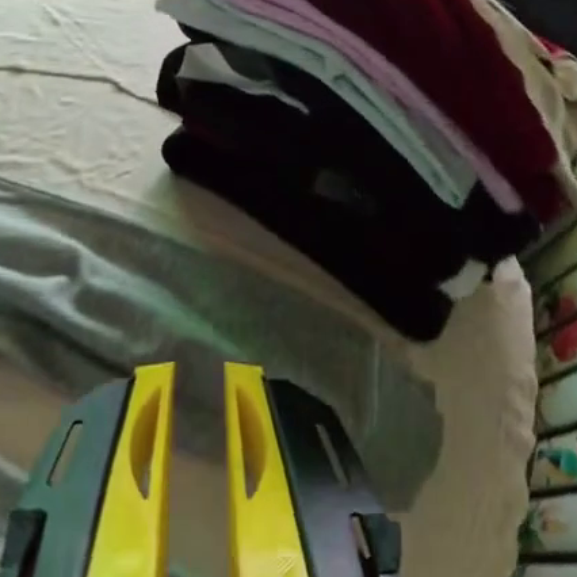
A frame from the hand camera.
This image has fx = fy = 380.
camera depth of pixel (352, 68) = 286 mm.
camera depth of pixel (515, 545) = 340 mm.
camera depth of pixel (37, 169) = 351 mm.
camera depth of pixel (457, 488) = 345 mm.
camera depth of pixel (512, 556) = 332 mm.
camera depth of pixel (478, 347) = 452 mm.
